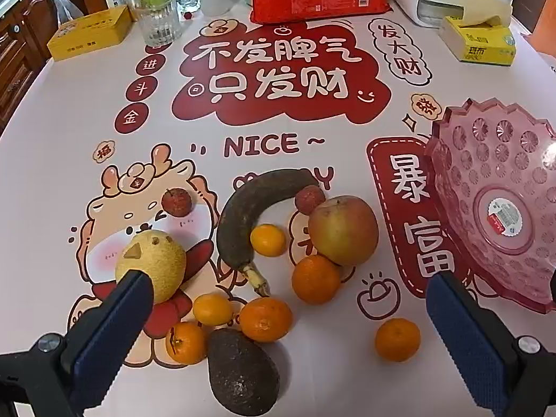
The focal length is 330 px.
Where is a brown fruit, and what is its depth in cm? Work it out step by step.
Position in the image: (343, 224)
Edge pixels: (312, 242), (376, 222)
Size in the image = √((376 − 312)² + (242 − 222)²) = 67 px
True size ≈ 6.1 cm
Distance = focal length × true size ÷ size in the image = 330 × 6.1 ÷ 67 = 30.0 cm
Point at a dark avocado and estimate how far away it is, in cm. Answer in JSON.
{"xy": [242, 374], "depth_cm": 21.8}
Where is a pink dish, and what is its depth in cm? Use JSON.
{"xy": [521, 200], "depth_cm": 34.8}
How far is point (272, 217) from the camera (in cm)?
34.9
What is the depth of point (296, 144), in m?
0.406
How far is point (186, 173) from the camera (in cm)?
38.3
